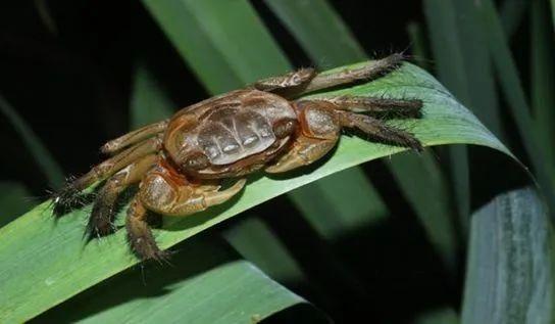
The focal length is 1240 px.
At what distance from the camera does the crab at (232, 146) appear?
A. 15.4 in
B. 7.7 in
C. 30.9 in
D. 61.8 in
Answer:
B
